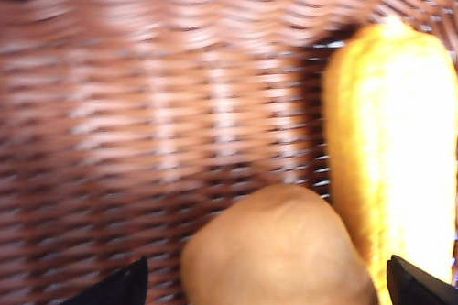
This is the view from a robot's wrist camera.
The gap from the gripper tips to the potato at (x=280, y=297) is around 1.5 centimetres.
